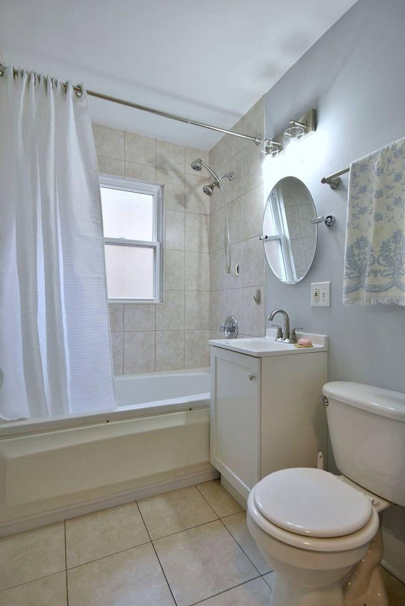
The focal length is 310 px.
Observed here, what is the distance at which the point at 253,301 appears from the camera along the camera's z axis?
219cm

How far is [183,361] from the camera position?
2748 mm

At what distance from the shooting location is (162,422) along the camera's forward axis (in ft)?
5.39

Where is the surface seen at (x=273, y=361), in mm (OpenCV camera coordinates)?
(313, 259, 1350)

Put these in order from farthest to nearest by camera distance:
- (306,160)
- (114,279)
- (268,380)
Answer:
(114,279) > (306,160) > (268,380)

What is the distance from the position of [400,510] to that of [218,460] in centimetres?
83

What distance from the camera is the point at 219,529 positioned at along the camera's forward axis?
140cm

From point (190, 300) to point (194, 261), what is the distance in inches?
14.0

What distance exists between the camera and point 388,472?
102 cm

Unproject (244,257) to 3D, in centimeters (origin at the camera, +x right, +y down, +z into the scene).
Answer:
(32, -34, 231)

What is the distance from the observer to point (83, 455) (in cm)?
147

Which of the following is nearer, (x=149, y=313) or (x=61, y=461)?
(x=61, y=461)

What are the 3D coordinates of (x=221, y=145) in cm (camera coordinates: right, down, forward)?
(16, -137, 265)

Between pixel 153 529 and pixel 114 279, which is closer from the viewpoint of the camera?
pixel 153 529

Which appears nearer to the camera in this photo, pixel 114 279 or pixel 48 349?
pixel 48 349

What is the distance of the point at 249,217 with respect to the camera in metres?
2.26

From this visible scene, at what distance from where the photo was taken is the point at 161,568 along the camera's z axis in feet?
3.91

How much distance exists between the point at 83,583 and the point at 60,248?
1.39 m

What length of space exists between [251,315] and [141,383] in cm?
104

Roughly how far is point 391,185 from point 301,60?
3.76ft

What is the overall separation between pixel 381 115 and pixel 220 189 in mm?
1347

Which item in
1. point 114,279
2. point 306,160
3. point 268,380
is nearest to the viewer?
point 268,380

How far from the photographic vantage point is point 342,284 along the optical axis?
1455 millimetres
